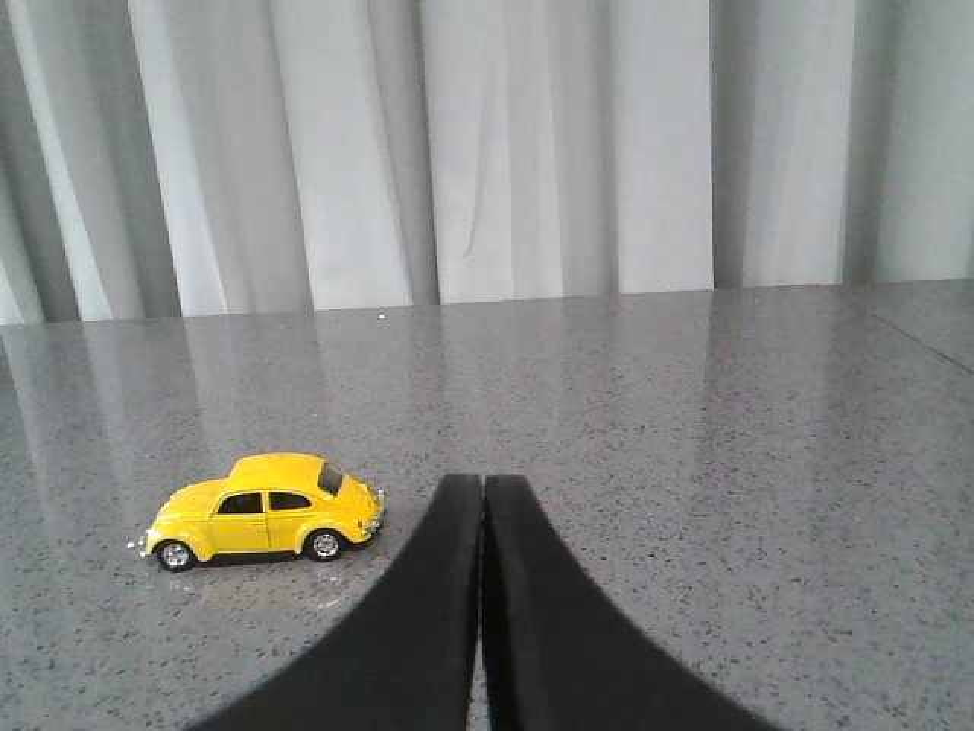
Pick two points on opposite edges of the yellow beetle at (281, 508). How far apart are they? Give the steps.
Actual span ≈ 10.4 cm
Edge pixels: (156, 517), (381, 501)
Apparent span = √((381 - 156)² + (517 - 501)²) = 226 px
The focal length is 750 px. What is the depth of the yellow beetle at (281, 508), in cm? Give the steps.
Distance = focal length · actual span / apparent span = 750 · 10.4 / 226 = 34.5 cm
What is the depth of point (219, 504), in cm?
34.5
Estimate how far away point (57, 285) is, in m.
0.77
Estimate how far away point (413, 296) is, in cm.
77.0
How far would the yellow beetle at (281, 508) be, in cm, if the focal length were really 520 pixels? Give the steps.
Distance = focal length · actual span / apparent span = 520 · 10.4 / 226 = 23.9 cm
